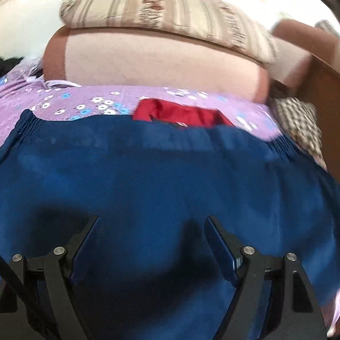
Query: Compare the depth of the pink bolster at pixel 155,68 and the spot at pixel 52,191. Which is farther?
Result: the pink bolster at pixel 155,68
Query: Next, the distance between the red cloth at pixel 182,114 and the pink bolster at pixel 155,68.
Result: 217 mm
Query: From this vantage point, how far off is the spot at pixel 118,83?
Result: 375 mm
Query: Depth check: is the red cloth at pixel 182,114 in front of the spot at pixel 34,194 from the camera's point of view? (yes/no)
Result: no
